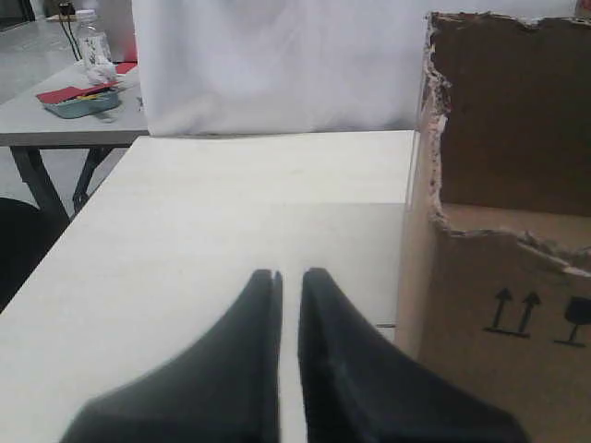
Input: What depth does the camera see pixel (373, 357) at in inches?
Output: About 2.9 inches.
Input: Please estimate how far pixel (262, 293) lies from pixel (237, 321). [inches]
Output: About 0.5 inches.
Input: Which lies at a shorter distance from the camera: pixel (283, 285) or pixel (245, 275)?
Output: Pixel (283, 285).
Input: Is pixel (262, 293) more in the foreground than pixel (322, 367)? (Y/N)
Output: N.
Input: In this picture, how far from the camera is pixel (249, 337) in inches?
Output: About 3.1 inches.
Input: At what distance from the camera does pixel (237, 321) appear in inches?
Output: About 3.4 inches.
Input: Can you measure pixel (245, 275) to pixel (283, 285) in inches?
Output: About 11.6 inches.
